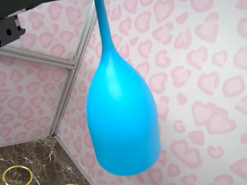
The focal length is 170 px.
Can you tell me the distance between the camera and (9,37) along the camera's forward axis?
0.181 metres

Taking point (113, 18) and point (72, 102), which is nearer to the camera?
point (113, 18)

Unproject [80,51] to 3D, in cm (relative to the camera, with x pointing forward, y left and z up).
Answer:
(79.2, 20.7, 18.2)

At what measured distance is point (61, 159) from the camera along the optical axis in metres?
0.751

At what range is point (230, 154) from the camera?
1.615 feet

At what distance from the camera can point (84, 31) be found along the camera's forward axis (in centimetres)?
77.3

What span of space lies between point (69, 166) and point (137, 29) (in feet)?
2.079

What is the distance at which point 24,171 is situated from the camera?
1.978ft

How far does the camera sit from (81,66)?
2.690 feet

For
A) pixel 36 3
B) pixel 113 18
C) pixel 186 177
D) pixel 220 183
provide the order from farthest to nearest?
pixel 113 18, pixel 186 177, pixel 220 183, pixel 36 3

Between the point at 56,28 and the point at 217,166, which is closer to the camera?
the point at 217,166

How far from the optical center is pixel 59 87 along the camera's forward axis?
0.830 metres

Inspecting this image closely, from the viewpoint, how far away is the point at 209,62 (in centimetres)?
53.9

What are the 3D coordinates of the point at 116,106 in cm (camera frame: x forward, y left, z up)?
(13.8, 0.7, -1.1)

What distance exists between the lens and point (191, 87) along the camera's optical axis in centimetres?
55.8

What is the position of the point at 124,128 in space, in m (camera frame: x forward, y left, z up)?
(0.141, 0.000, -0.029)

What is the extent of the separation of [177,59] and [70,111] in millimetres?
568

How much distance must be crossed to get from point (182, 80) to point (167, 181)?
12.86 inches

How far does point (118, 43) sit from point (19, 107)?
0.515 m

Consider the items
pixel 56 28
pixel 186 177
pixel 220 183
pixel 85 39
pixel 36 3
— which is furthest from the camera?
pixel 85 39

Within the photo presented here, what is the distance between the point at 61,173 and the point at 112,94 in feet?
2.256

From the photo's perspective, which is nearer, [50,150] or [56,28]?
[56,28]

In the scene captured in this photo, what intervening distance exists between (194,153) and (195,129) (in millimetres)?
71
